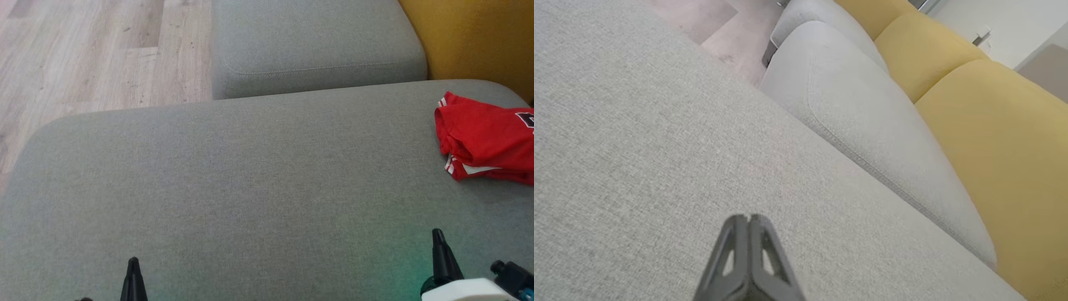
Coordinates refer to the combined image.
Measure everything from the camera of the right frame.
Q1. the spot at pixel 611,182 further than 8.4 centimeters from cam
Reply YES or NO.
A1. YES

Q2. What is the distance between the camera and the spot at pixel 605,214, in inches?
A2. 6.5 inches

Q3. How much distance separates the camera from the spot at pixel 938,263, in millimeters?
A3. 391 millimeters

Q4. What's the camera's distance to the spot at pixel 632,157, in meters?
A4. 0.202 meters

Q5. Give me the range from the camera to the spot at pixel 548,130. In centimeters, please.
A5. 17.8 centimeters

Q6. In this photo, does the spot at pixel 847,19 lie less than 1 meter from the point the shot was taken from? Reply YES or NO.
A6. NO

